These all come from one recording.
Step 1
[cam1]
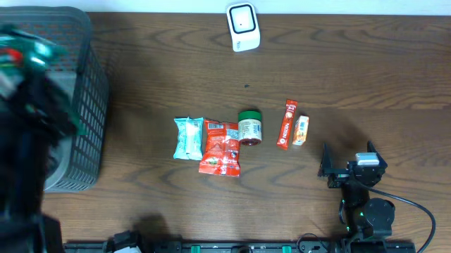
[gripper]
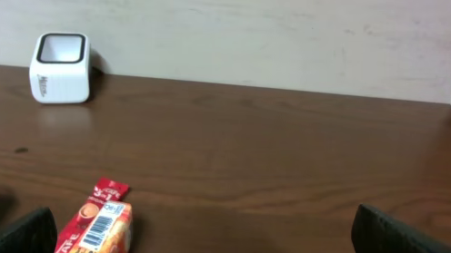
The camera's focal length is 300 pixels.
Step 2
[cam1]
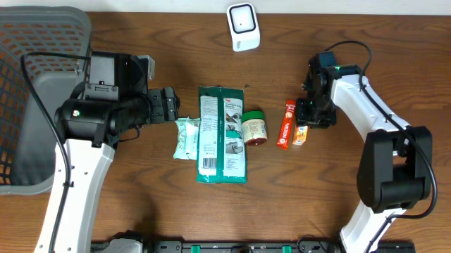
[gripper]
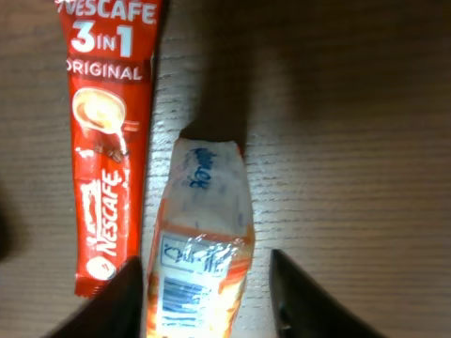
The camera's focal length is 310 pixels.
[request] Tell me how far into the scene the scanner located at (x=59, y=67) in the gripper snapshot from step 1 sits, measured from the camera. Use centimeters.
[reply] Close to 43.4 cm.
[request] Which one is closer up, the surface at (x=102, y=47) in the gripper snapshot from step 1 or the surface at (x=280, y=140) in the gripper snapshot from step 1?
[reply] The surface at (x=280, y=140) in the gripper snapshot from step 1.
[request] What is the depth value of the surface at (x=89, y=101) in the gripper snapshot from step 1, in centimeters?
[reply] Roughly 47.6 cm.
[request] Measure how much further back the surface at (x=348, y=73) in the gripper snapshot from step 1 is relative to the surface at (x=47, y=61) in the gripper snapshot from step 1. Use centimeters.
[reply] Roughly 18.7 cm farther from the camera.
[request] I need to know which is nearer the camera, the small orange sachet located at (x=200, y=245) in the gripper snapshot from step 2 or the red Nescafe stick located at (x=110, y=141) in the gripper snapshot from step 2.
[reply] Closer: the small orange sachet
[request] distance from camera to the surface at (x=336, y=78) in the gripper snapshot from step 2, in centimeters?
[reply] Looks like 10.5 cm.
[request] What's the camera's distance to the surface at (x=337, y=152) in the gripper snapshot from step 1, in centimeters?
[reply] Roughly 44.8 cm from the viewpoint.
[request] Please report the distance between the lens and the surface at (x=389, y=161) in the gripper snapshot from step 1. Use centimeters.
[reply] Around 44.6 cm.
